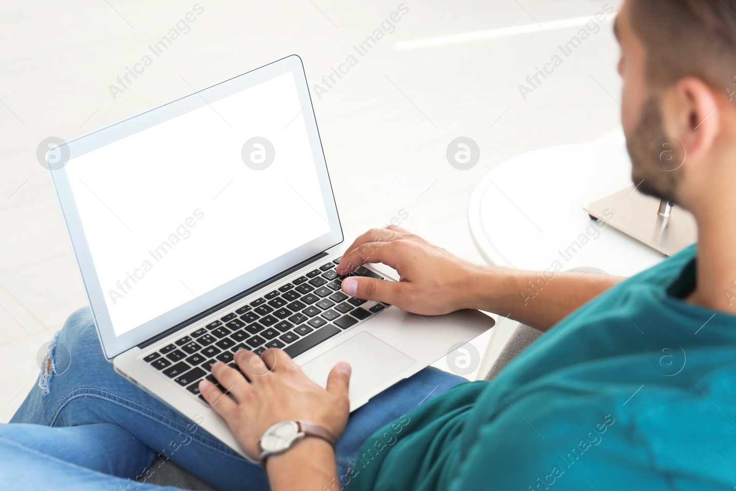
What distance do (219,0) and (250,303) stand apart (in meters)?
3.04

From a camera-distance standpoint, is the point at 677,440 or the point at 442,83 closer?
the point at 677,440

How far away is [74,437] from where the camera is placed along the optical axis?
99cm

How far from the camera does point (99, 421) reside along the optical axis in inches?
41.8

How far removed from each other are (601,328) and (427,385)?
40 cm

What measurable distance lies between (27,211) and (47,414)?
1442 mm

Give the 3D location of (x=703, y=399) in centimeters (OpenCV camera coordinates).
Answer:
(26, 12, 59)

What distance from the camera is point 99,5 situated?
3.72m

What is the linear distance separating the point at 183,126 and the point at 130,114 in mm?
1943

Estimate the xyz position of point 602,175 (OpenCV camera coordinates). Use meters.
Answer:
(0.48, -0.14, 1.54)

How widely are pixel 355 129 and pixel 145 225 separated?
1.90m

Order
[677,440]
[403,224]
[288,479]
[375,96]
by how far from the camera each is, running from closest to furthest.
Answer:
[677,440]
[288,479]
[403,224]
[375,96]

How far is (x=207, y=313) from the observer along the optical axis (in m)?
1.10

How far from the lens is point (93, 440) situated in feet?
3.31

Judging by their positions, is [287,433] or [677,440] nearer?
[677,440]

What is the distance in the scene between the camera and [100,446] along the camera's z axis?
3.32 ft

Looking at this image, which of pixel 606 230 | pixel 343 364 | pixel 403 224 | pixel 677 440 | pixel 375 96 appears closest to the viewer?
pixel 677 440

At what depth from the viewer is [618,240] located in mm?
1369

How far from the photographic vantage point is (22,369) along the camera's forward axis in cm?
182

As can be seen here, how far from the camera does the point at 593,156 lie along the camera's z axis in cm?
159

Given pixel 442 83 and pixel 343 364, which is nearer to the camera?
pixel 343 364

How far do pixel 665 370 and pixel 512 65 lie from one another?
287cm

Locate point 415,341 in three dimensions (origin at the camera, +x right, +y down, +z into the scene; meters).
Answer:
(0.07, 0.14, 1.07)
